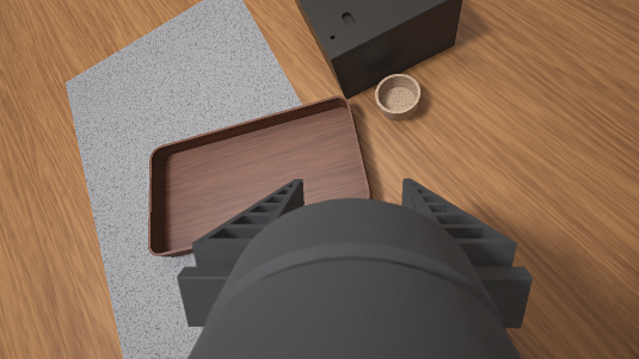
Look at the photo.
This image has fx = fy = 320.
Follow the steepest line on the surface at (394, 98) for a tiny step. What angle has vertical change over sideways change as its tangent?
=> 0 deg.
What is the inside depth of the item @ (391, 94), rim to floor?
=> 16 millimeters.
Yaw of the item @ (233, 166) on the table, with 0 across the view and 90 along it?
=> 10 deg.
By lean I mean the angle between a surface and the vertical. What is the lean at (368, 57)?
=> 0 deg.
